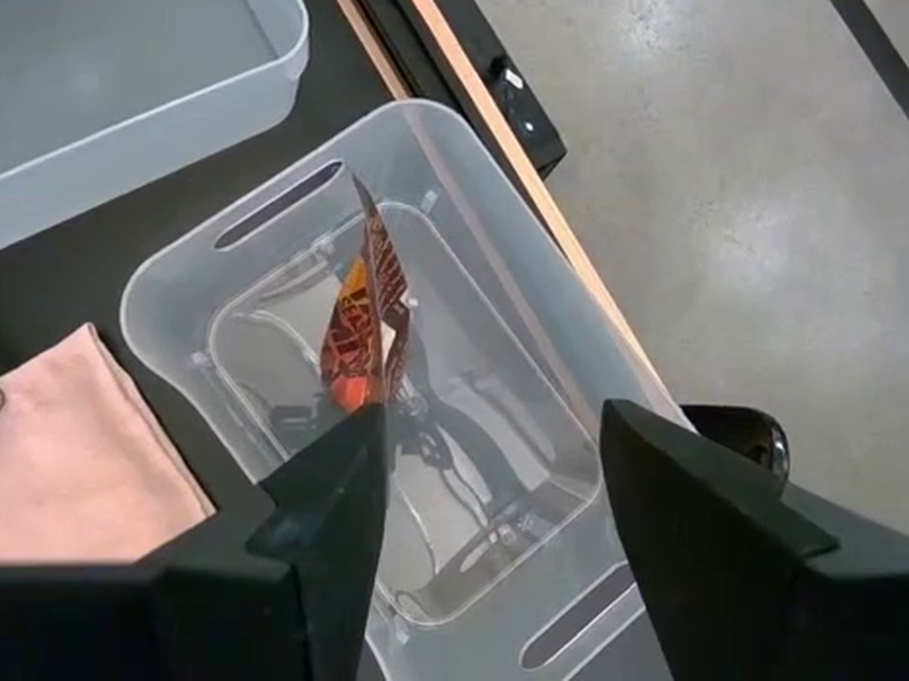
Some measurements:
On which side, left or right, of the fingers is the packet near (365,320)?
Left
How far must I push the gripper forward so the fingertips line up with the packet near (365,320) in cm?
11 cm
